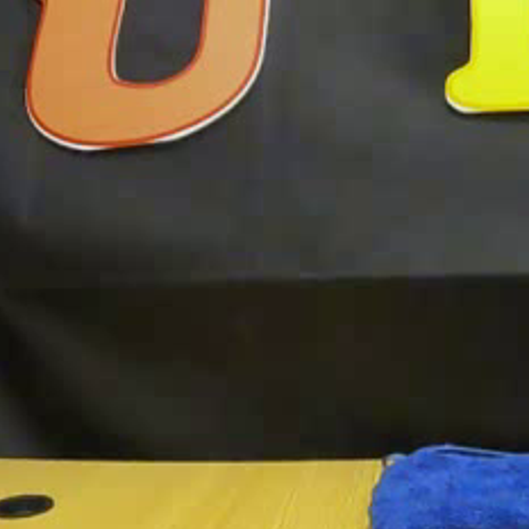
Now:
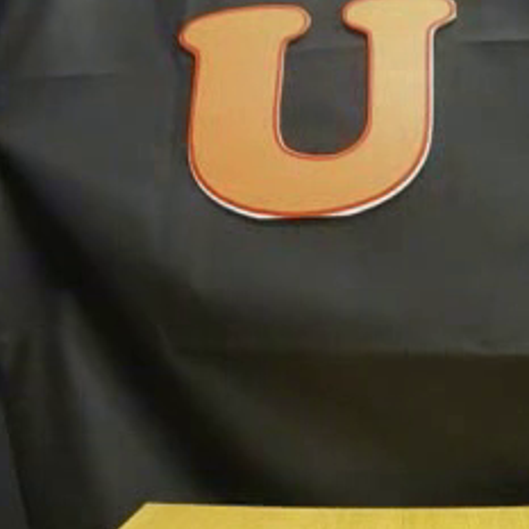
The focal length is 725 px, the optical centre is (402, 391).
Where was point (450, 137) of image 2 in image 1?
[286, 55]
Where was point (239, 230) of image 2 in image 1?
[67, 163]
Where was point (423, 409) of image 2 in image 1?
[253, 348]
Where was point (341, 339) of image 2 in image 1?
[165, 273]
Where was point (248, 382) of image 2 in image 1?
[76, 326]
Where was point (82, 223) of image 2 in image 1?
out of view
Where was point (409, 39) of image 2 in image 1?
out of view
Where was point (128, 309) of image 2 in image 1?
out of view
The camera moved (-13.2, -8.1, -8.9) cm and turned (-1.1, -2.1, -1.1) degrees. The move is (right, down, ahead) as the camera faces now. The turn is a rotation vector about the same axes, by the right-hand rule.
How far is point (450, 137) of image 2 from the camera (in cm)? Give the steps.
Same point in image 1: (286, 55)
Lens distortion: too large to triangulate
Depth by eye ≈ 70.9 cm
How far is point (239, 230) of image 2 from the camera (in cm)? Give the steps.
Same point in image 1: (67, 163)
Lens distortion: too large to triangulate
Depth by eye ≈ 74.5 cm
